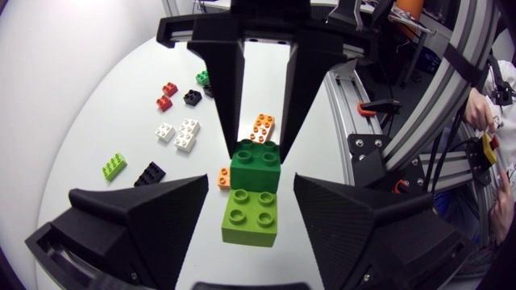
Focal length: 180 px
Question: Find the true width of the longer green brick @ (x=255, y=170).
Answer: Probably around 1.2 inches.

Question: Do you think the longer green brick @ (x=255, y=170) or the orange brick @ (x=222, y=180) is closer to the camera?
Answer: Going with the longer green brick.

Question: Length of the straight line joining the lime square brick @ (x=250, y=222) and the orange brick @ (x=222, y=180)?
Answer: approx 7.6 inches

